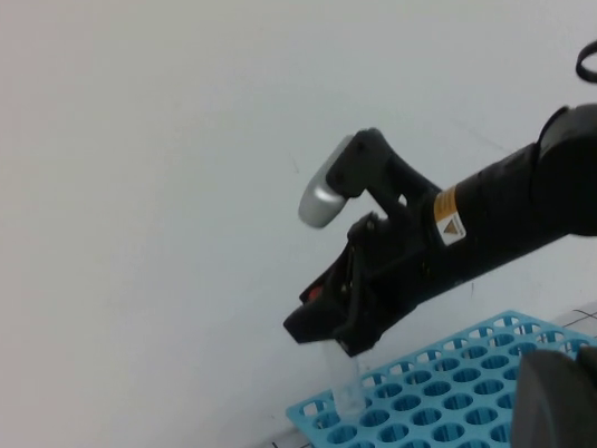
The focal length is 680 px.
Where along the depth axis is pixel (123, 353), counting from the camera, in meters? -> approximately 0.627 m
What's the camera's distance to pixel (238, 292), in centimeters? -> approximately 66.0 cm
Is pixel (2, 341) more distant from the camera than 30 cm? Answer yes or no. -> yes
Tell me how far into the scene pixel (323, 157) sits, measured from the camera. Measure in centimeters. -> approximately 66.9 cm
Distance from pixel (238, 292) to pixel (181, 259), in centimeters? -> approximately 6.7 cm
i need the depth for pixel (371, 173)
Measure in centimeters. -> approximately 45.9 cm
